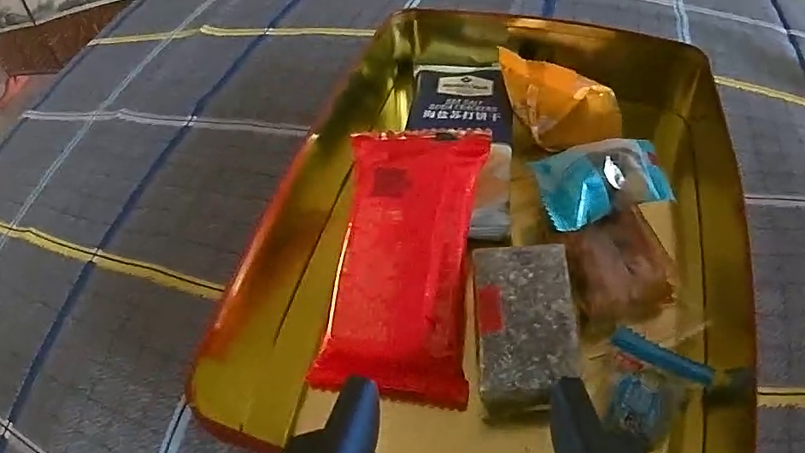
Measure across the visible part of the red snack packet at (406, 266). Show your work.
True size: about 11.1 cm
Endpoints: (387, 391), (427, 131)
Size in the image = sqrt((427 - 387)^2 + (391 - 131)^2) = 263 px
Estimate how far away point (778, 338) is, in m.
0.202
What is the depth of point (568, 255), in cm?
20.8
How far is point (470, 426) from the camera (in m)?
0.189
